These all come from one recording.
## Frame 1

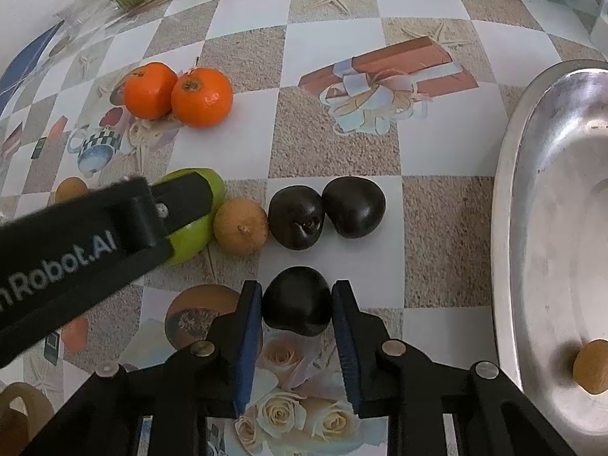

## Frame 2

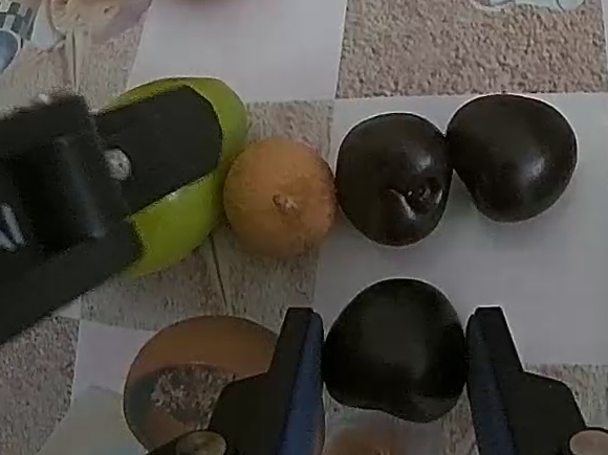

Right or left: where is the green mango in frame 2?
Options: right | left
left
